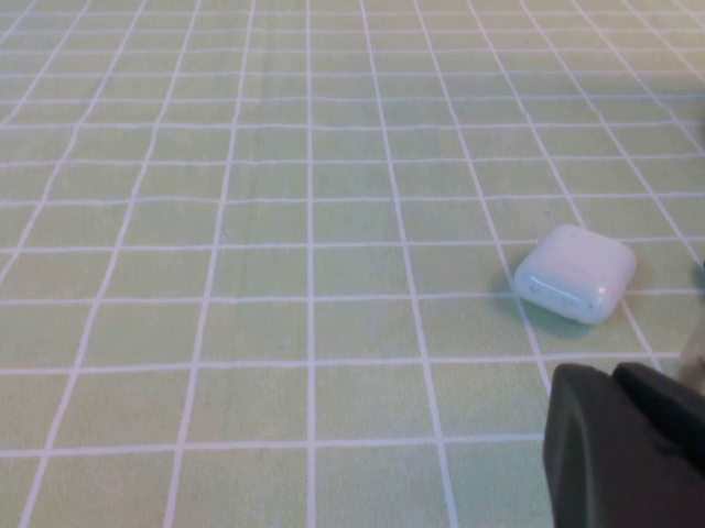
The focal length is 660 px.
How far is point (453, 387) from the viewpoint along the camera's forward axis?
0.888 ft

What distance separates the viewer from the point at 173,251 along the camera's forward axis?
1.093 ft

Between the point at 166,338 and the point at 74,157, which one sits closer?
the point at 166,338

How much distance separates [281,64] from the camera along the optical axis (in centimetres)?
49.1

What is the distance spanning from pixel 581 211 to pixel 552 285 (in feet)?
0.284

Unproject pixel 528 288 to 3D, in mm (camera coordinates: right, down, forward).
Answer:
(81, 7, 299)

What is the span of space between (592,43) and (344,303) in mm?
351

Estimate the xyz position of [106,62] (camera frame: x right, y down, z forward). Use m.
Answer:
(-0.176, -0.155, 0.490)

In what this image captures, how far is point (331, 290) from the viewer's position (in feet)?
1.025

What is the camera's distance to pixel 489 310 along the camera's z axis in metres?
0.304

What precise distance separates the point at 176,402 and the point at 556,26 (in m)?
0.451

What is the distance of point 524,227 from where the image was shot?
1.149 ft

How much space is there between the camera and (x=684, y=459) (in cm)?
7.9

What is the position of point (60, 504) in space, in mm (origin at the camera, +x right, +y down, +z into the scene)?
(-99, 80, 231)

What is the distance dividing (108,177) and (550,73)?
0.315m

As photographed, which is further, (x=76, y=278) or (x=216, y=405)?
(x=76, y=278)

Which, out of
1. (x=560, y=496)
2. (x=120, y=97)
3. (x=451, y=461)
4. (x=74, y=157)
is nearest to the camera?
(x=560, y=496)

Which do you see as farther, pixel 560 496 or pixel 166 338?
pixel 166 338

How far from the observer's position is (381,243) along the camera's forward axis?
1.112 ft

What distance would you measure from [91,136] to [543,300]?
0.940 ft

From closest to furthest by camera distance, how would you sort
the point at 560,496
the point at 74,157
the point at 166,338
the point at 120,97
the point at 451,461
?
the point at 560,496 → the point at 451,461 → the point at 166,338 → the point at 74,157 → the point at 120,97

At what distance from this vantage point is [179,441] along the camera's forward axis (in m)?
0.250

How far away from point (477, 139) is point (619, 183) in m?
0.088
